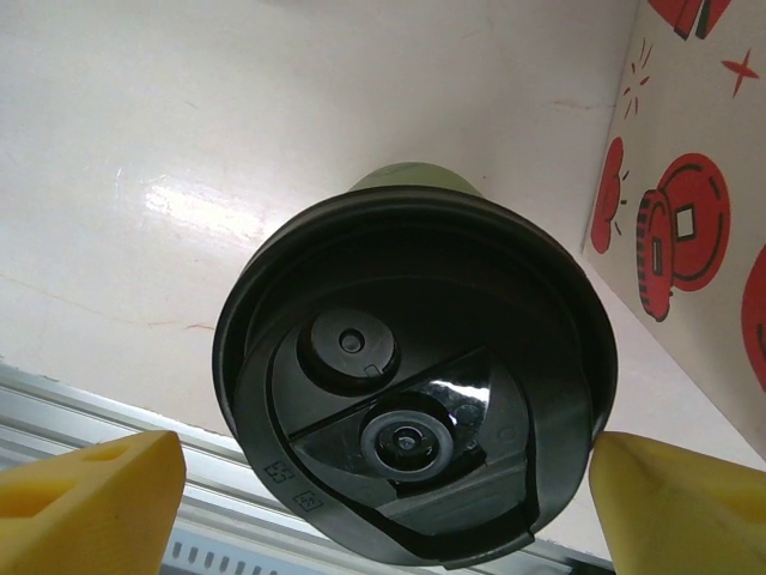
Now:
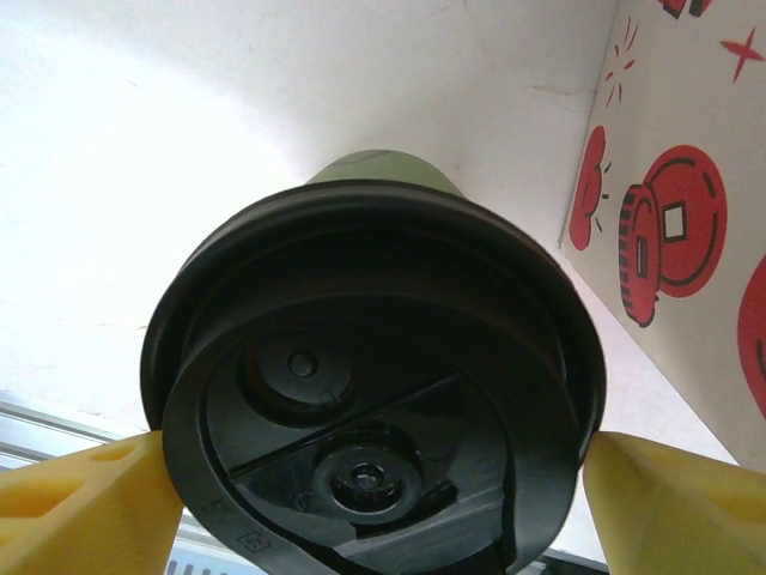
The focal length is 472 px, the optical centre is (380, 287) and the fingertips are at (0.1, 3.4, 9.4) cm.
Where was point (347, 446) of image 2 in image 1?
[390, 411]
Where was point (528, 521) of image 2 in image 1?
[548, 482]
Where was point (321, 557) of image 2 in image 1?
[366, 516]
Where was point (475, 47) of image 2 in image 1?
[501, 67]
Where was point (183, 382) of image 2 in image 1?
[254, 356]
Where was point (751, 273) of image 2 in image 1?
[751, 265]
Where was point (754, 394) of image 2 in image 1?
[757, 374]
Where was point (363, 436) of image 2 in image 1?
[403, 402]
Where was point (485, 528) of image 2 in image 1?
[511, 490]
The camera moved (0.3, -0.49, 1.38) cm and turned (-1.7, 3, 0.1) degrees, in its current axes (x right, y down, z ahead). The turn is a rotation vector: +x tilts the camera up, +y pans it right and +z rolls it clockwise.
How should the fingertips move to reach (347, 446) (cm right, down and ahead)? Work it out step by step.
Match in image 1: (390, 411)
Lens distortion: small
With the camera's turn undone = (390, 411) rotated by (1.7, -3, -0.1) degrees = (365, 396)
Parallax in y = 396 - 446 = -50 px
Pixels from centre = 396 - 287 = 109 px
Depth = (focal length × move down - pixels from centre × move ahead) / parallax = (472 × (-0.49) - 109 × 1.38) / (-50) = (-231.28 - 150.42) / (-50) = -381.7 / (-50) = 7.6 cm
Right of the camera = (x - centre x) × depth / focal length = (347 - 380) × 7.6 / 472 = -0.5 cm
Down from the camera = (y - centre y) × depth / focal length = (446 - 287) × 7.6 / 472 = 2.6 cm
From the fingertips = (right, down, depth) - fingertips = (-0.5, 2.6, 7.6) - (0.1, 3.4, 9.4) = (-0.6, -0.8, -1.8) cm
Would closing now pinch that exact spot? maybe
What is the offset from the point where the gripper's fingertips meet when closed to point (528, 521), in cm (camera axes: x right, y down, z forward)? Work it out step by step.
Match in image 1: (548, 482)
Lens distortion: small
With the camera's turn undone = (548, 482) rotated by (1.7, -3, -0.1) degrees = (519, 462)
Parallax in y = 462 - 521 = -59 px
Pixels from centre = 462 - 287 = 175 px
Depth = (focal length × move down - pixels from centre × move ahead) / parallax = (472 × (-0.49) - 175 × 1.38) / (-59) = (-231.28 - 241.5) / (-59) = -472.78 / (-59) = 8.0 cm
Right of the camera = (x - centre x) × depth / focal length = (528 - 380) × 8.0 / 472 = 2.5 cm
Down from the camera = (y - centre y) × depth / focal length = (521 - 287) × 8.0 / 472 = 4.0 cm
From the fingertips = (right, down, depth) - fingertips = (2.5, 4.0, 8.0) - (0.1, 3.4, 9.4) = (2.4, 0.6, -1.4) cm
Would closing now pinch that exact spot? maybe
